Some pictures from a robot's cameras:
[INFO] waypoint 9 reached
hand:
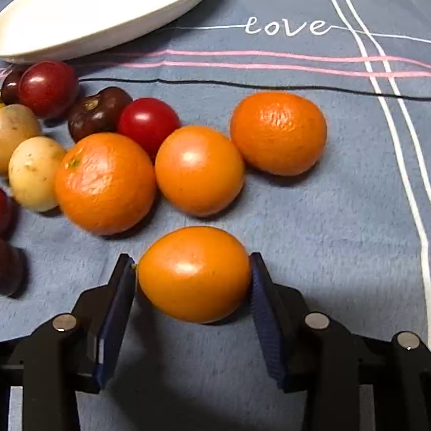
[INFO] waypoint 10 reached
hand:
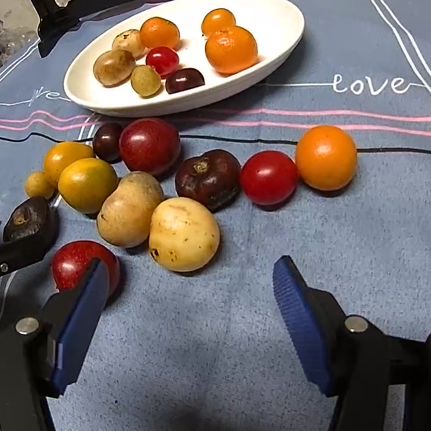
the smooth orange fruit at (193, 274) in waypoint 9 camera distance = 9.7 cm
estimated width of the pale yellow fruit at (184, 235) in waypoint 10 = 3.6 cm
